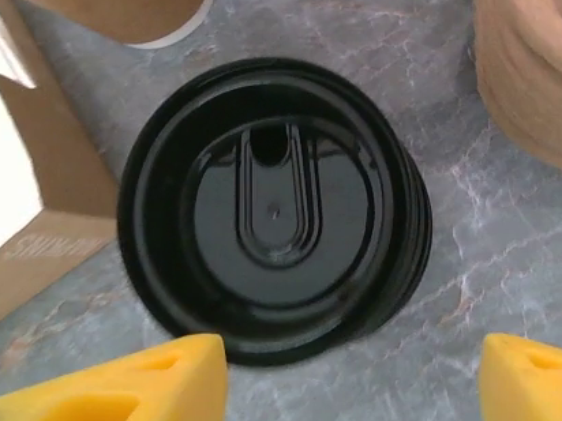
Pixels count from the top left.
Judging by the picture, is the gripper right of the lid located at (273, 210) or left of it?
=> right
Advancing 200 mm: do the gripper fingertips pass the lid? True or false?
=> true
